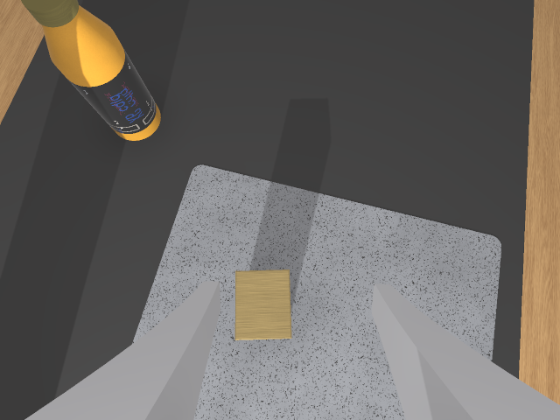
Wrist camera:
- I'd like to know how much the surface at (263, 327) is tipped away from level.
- about 0 deg
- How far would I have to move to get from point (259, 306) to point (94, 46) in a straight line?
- about 0.22 metres
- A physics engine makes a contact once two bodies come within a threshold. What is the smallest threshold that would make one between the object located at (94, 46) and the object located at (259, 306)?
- about 0.18 metres
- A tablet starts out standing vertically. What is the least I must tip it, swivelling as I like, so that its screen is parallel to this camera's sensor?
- about 74 deg
